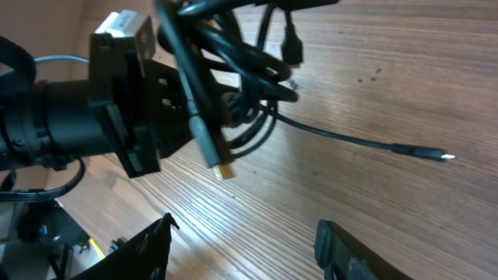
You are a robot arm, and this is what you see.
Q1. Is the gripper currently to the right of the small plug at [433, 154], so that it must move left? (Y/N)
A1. N

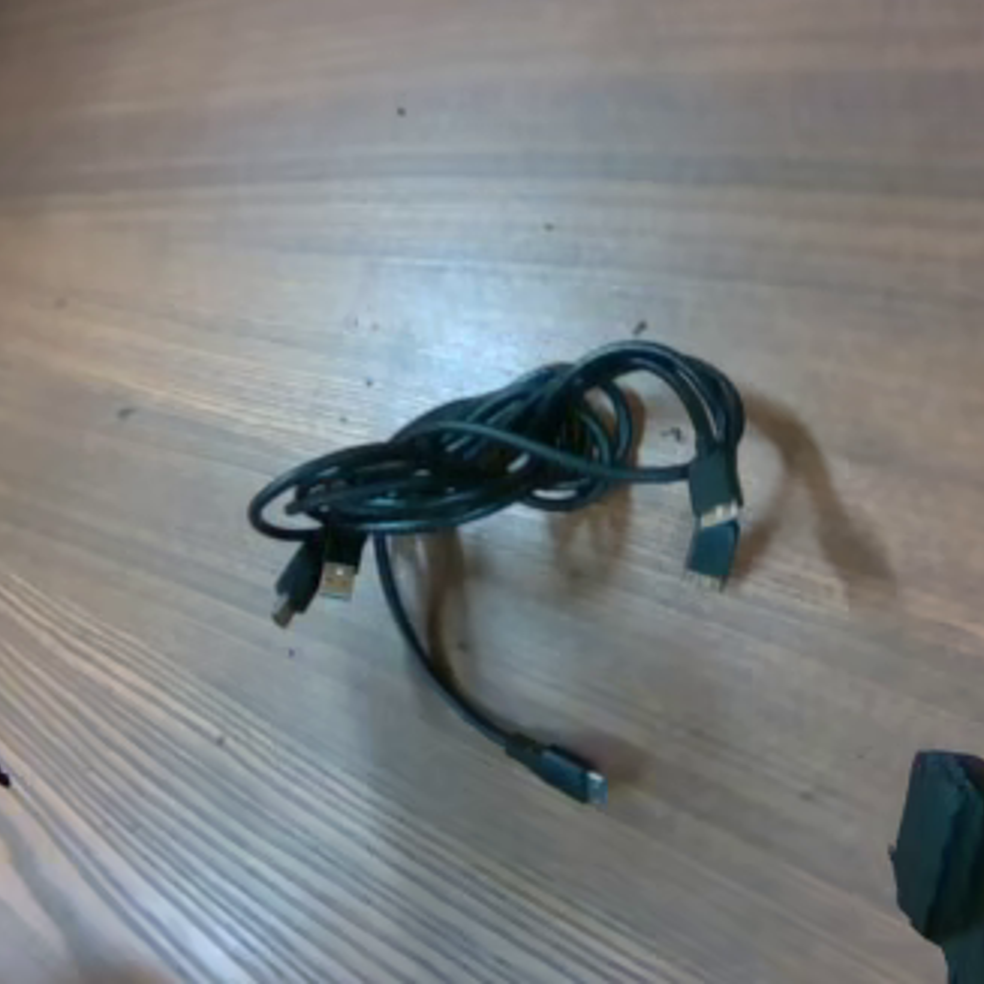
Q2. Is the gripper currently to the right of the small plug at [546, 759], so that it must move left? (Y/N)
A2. N

